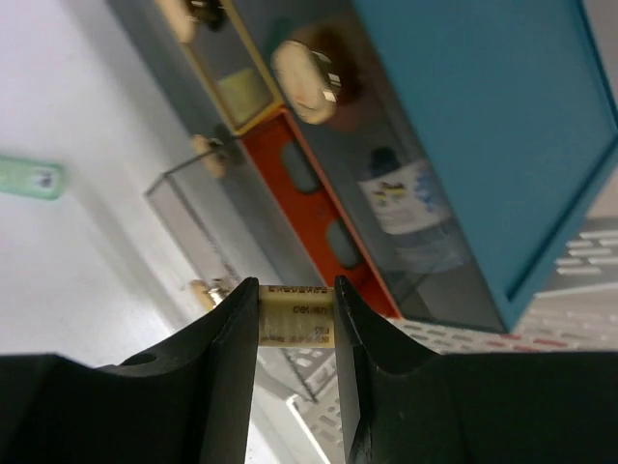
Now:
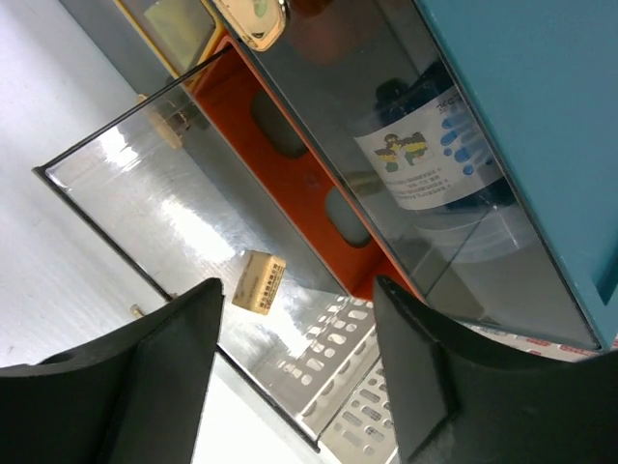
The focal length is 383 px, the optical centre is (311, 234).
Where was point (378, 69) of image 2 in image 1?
[380, 143]
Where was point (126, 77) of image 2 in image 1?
[180, 118]
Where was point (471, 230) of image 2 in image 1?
[431, 250]
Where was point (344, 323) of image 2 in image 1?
hidden
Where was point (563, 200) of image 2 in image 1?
[487, 234]
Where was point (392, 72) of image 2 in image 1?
[388, 146]
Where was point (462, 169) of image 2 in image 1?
[426, 209]
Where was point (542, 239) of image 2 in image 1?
[472, 256]
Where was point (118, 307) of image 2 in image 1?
[147, 299]
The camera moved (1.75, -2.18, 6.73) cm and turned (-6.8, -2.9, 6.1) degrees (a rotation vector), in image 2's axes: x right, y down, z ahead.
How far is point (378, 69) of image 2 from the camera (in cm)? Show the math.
Same point in image 1: (380, 143)
Lens distortion: small
Corrected for the turn = (380, 143) rotated by (6.8, 2.9, -6.1) degrees = (390, 84)
Disparity in y = 84 - 69 = 15 px
Pixels from centre = 84 - 234 = -150 px
Depth = (focal length × move down - pixels from centre × move ahead) / disparity = (383 × (-2.18) - (-150) × 6.73) / 15 = (-834.94 - (-1009.5)) / 15 = 174.56 / 15 = 11.6 cm
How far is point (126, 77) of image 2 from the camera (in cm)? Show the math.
Same point in image 1: (180, 118)
Lens distortion: small
Corrected for the turn = (180, 118) rotated by (6.8, 2.9, -6.1) degrees = (182, 83)
Disparity in x = 182 - 126 = 56 px
Pixels from centre = 182 - 311 = -129 px
Depth = (focal length × move right - pixels from centre × move ahead) / disparity = (383 × 1.75 - (-129) × 6.73) / 56 = (670.25 - (-868.17)) / 56 = 1538.42 / 56 = 27.5 cm
